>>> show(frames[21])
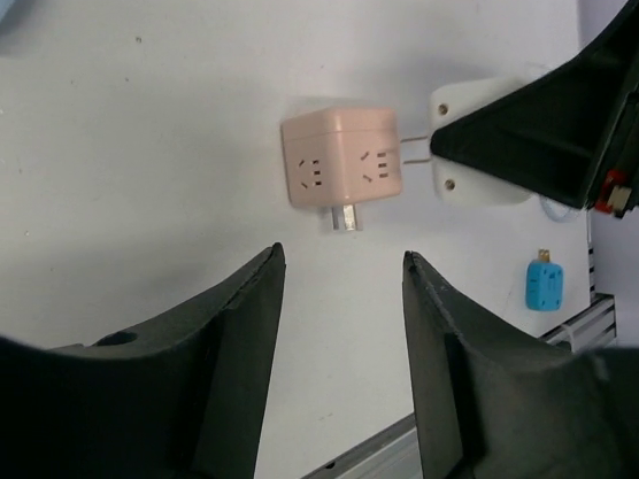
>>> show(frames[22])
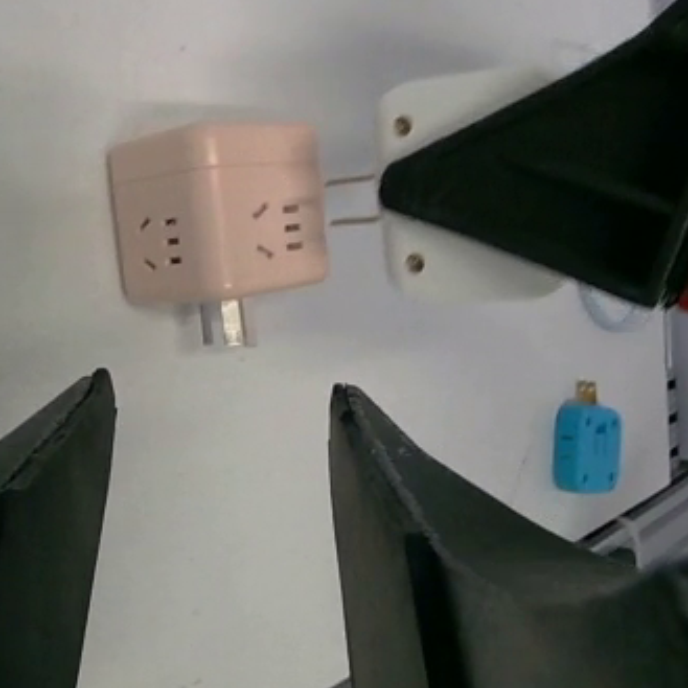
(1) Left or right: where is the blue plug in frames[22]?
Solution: right
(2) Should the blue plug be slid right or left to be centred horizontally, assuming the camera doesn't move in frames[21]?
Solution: left
